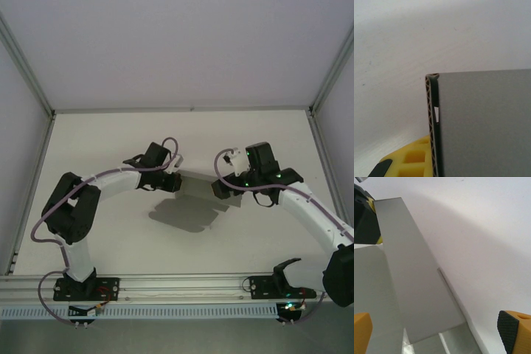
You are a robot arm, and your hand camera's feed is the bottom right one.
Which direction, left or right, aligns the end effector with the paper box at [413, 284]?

left

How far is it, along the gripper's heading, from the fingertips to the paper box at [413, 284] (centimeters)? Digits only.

2.9

